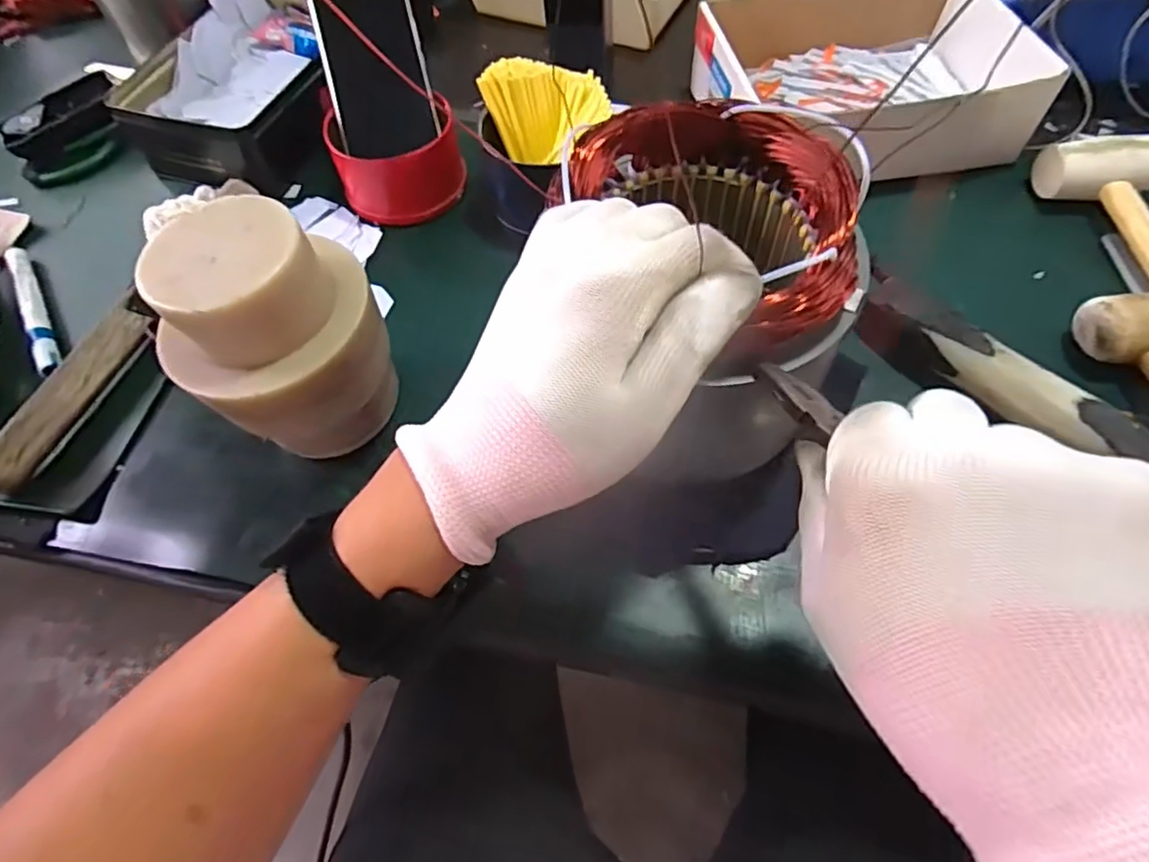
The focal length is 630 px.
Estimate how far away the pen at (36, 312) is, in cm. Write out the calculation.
Opposite edges: (14, 247), (51, 371)
Actual size across the view ≈ 10.0 cm
Apparent size = sqrt((51 - 14)^2 + (371 - 247)^2) = 129 px
Depth = focal length * actual size / apparent size = 630 * 10.0 / 129 = 48.8 cm
